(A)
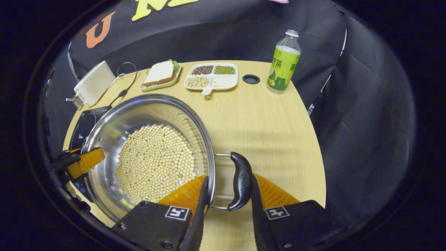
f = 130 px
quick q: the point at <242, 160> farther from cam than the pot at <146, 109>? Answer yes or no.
no
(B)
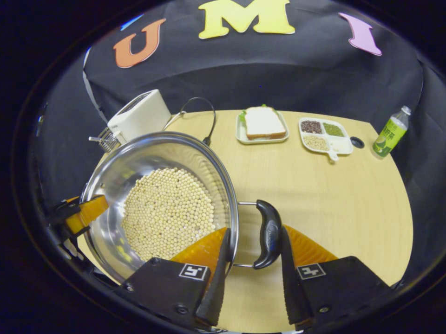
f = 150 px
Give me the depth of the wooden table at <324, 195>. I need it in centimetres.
27
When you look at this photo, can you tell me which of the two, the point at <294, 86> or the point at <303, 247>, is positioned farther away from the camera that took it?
point at <294, 86>
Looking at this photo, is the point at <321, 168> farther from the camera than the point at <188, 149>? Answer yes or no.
yes
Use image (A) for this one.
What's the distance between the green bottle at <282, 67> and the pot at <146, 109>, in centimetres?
32
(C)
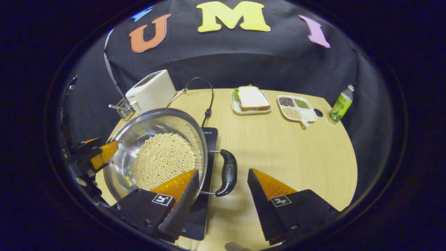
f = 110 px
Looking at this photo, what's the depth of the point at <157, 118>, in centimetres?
24
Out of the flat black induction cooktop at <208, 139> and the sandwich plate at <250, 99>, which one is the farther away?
sandwich plate
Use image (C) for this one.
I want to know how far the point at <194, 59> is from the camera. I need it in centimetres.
47
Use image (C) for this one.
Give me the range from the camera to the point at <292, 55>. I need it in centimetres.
38
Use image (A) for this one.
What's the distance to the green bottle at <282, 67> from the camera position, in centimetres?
25
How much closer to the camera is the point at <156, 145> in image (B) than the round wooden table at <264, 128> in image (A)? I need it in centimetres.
4
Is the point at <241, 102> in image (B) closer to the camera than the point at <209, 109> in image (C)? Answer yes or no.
no
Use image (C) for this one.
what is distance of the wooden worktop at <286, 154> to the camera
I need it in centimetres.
28
